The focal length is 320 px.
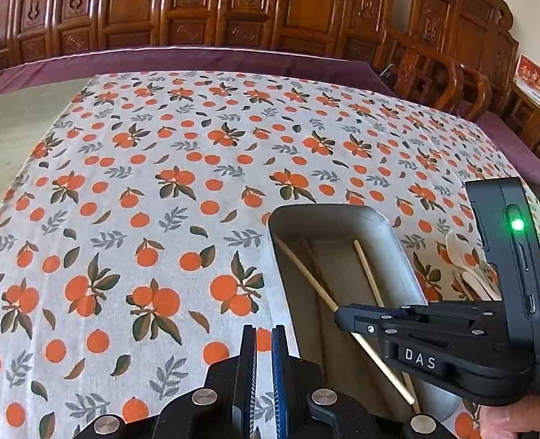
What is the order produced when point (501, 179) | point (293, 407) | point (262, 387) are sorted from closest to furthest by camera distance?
point (293, 407)
point (501, 179)
point (262, 387)

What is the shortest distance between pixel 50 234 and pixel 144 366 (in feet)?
0.611

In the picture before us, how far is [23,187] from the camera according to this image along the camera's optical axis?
325mm

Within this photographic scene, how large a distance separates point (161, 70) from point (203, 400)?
102.0 centimetres

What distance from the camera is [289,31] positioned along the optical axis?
1128 millimetres

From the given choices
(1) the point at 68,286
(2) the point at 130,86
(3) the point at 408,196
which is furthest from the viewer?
(2) the point at 130,86

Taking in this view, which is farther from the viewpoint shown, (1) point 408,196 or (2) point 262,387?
(1) point 408,196

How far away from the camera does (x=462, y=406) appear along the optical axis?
0.224 m

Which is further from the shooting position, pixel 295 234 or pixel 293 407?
pixel 295 234

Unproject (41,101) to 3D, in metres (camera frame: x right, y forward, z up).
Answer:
(-0.458, 0.489, 0.258)

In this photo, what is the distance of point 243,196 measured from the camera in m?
0.366

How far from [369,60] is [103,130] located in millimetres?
1191

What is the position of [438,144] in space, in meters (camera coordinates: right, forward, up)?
(0.348, 0.580, 0.164)

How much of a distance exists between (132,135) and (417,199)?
423mm

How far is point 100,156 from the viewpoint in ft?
1.255

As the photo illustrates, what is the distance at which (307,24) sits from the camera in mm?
1119

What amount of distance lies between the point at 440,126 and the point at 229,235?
60.8 centimetres

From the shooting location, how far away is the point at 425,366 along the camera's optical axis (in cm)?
12.8

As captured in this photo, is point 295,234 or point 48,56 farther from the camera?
point 48,56

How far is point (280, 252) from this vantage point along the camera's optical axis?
31.3 centimetres

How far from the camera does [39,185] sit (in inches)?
13.07

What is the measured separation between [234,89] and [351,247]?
1.295 ft

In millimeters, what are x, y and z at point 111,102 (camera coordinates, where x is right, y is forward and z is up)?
(-279, 490, 216)
